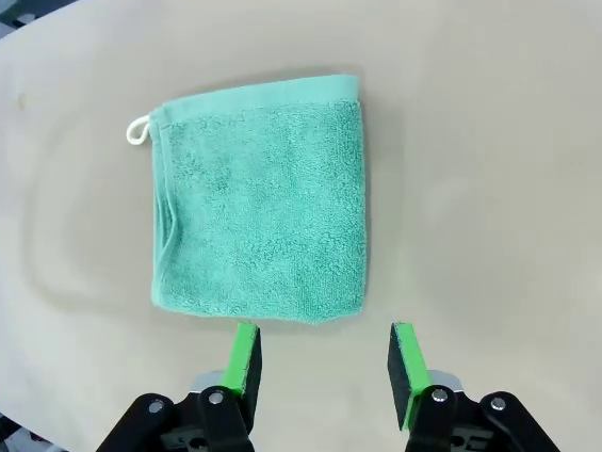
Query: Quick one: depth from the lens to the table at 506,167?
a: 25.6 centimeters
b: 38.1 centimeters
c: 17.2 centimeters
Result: a
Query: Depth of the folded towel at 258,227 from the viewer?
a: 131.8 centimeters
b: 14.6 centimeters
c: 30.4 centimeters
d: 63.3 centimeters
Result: c
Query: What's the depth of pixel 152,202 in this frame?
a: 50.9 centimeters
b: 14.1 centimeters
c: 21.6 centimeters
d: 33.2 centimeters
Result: d
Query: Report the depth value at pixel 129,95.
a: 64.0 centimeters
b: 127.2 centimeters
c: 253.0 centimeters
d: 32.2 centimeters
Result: d
